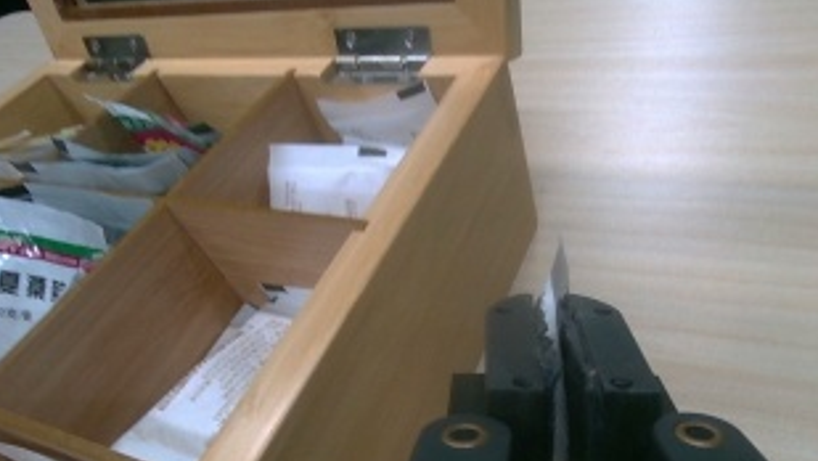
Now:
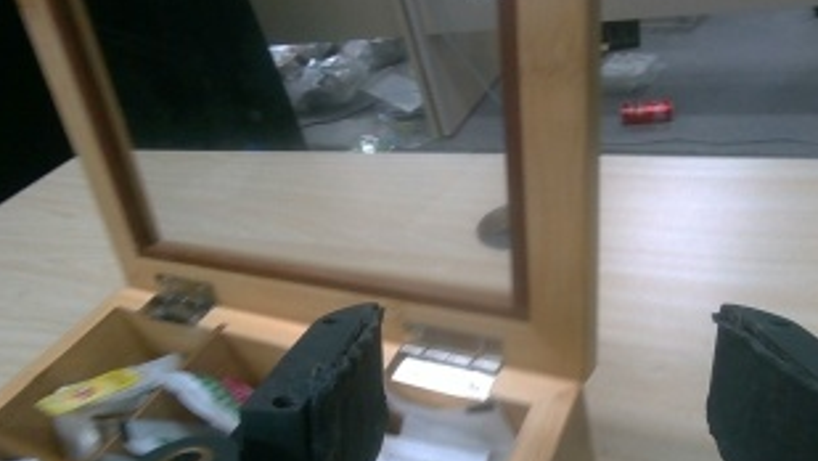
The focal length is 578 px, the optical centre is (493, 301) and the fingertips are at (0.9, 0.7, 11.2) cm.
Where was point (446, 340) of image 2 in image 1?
[376, 41]
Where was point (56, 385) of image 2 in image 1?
out of view
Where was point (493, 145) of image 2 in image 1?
out of view
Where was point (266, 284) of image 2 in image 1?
[196, 21]
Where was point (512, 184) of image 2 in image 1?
out of view
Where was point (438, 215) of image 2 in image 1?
out of view
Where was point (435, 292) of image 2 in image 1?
out of view
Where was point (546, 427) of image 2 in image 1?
[469, 89]
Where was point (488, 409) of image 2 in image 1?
[416, 92]
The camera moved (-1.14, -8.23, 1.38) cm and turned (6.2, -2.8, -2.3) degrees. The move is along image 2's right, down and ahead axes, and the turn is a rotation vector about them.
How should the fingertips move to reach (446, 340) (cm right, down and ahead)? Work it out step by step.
In image 1: (376, 41)
Lens distortion: small
Corrected for the turn = (376, 41) rotated by (-6.2, 2.8, 2.3) degrees = (418, 111)
Shift in y = 111 - 340 = -229 px
Pixels from centre = 111 - 301 = -190 px
Depth = (focal length × move down - pixels from centre × move ahead) / shift = (578 × (-8.23) - (-190) × 1.38) / (-229) = (-4756.94 - (-262.2)) / (-229) = -4494.74 / (-229) = 19.6 cm
Right of the camera = (x - centre x) × depth / focal length = (446 - 493) × 19.6 / 578 = -1.6 cm
Down from the camera = (y - centre y) × depth / focal length = (340 - 301) × 19.6 / 578 = 1.3 cm
Offset = (right, down, depth) - fingertips = (-1.6, 1.3, 19.6) - (0.9, 0.7, 11.2) = (-2.5, 0.6, 8.4) cm
Between the fingers? no
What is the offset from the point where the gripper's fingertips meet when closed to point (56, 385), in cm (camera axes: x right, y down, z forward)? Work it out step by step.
In image 1: out of view, so can't triangulate
Estimated depth ≈ 24.1 cm
Right of the camera ≈ -18.4 cm
Down from the camera ≈ 3.5 cm
Offset = (right, down, depth) - fingertips = (-18.4, 3.5, 24.1) - (0.9, 0.7, 11.2) = (-19.3, 2.8, 12.9) cm
Between the fingers? no
